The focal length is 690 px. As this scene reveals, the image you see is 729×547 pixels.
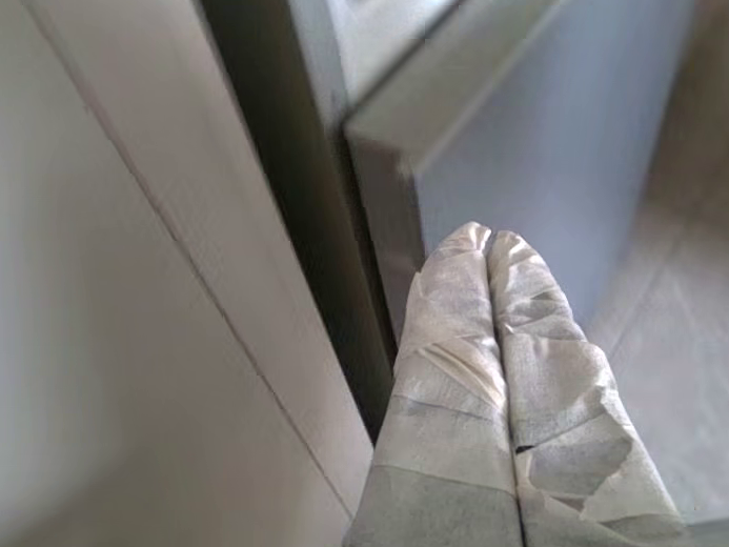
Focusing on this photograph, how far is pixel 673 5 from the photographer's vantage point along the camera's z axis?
684 mm

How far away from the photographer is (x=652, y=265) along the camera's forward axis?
4.090 ft

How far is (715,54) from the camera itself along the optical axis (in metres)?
1.515

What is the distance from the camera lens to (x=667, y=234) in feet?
4.195

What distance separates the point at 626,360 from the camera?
115.0 centimetres
